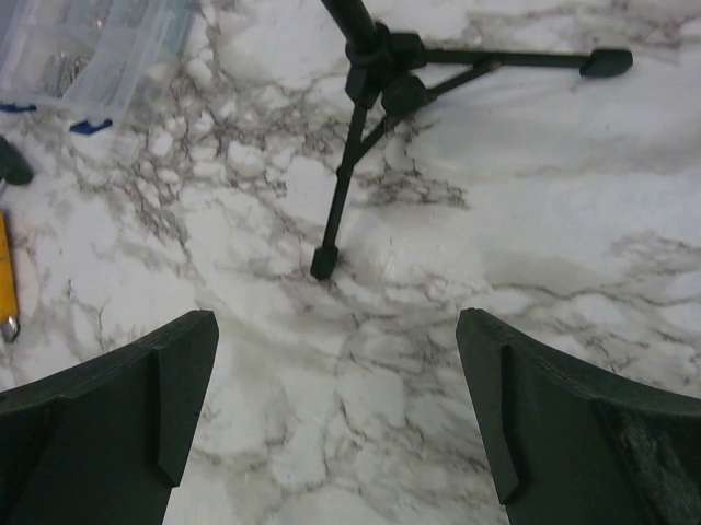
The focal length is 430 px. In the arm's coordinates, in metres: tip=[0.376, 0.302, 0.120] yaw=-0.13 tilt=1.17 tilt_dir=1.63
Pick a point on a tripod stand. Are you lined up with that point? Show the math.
Tripod stand: at (383, 57)
Going straight down, the gripper lands at: (417, 341)
Gap right in the picture ≈ 0.013 m, after correcting for the viewing angle (in raw pixels, the point is left of the landing spot)
Gap up in the picture ≈ 0.124 m
Picture right, in the arm's axes = (cos(yaw), sin(yaw)) = (cos(-0.13), sin(-0.13)) = (0.992, -0.130)
Picture up, in the arm's axes = (-sin(yaw), cos(yaw)) = (0.130, 0.992)
Move = gap right × picture right + gap up × picture up = 0.013 × (0.992, -0.130) + 0.124 × (0.130, 0.992) = (0.029, 0.121) m
Target = tip + move = (0.376, 0.302) + (0.029, 0.121) = (0.405, 0.423) m
Distance to move = √(0.029² + 0.121²) = 0.124 m
Lined up (within 0.02 m)? 0.124 ≥ 0.02, so no
